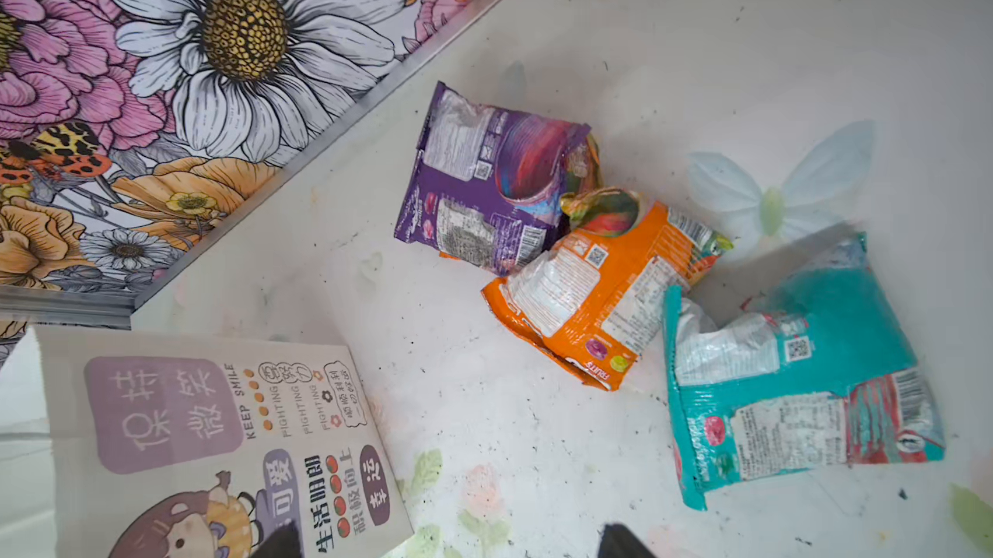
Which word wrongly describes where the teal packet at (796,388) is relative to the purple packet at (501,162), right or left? left
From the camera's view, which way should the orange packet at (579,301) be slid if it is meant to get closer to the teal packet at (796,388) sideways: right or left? right
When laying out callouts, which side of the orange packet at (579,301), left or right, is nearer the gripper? left
